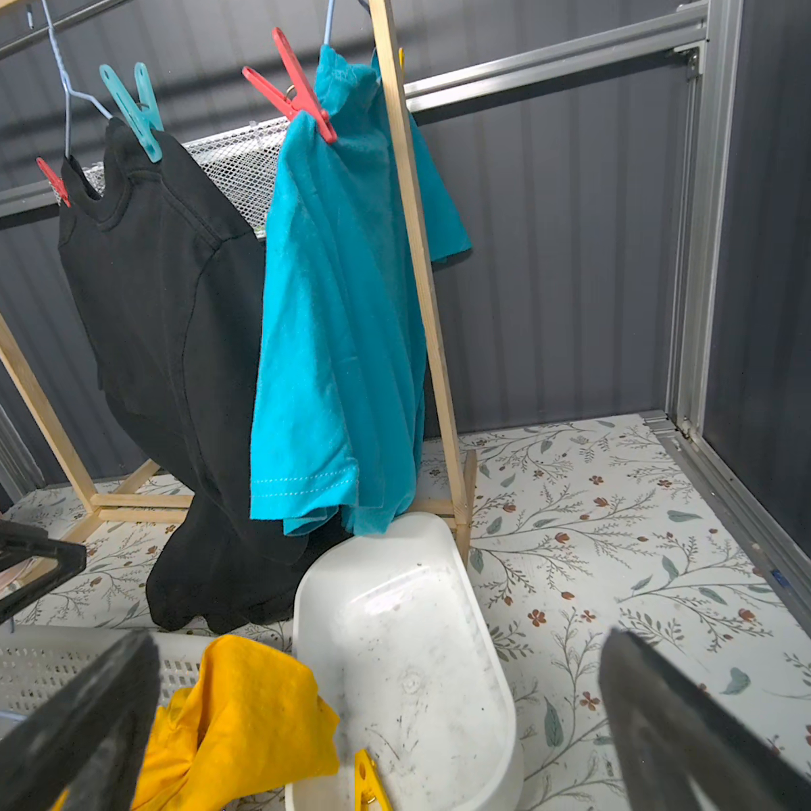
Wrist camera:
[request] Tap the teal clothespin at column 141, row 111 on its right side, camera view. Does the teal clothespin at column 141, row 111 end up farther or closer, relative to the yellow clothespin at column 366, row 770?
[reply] farther
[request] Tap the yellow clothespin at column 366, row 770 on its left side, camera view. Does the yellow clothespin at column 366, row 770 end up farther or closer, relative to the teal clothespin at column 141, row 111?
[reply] farther
